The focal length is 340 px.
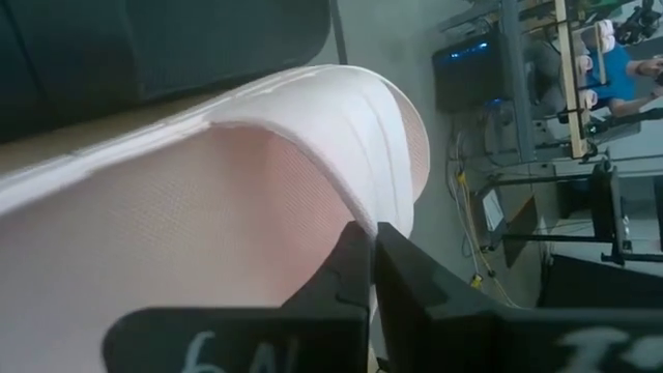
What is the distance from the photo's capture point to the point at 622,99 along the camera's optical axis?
2.759m

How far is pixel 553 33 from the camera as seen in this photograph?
2627 millimetres

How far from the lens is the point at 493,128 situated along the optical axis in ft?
9.561

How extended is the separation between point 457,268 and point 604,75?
1896mm

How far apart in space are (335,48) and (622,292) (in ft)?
13.245

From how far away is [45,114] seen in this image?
0.299 feet

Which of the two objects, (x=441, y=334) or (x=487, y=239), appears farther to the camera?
(x=487, y=239)

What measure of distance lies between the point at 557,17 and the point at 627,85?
0.907 meters

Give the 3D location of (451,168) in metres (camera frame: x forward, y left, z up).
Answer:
(2.795, -1.009, 0.146)

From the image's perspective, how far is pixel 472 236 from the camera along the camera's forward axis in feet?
9.894

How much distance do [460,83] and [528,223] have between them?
2.027 metres

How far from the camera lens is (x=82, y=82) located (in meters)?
0.089

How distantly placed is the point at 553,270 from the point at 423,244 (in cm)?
294.7

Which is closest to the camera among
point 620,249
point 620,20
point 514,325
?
point 514,325

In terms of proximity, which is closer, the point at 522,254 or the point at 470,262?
the point at 470,262

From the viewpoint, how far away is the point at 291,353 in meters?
0.037

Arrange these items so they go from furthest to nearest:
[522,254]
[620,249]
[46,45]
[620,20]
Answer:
1. [522,254]
2. [620,20]
3. [620,249]
4. [46,45]

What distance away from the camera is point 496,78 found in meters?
2.491

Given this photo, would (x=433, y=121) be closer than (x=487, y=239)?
Yes

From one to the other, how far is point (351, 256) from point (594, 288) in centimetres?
490.9

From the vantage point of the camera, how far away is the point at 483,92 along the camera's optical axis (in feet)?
8.386

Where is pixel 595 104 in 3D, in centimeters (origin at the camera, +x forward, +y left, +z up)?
(261.7, -207.4, 63.8)

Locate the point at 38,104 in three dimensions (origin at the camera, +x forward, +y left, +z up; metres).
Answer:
(0.088, 0.076, 0.021)
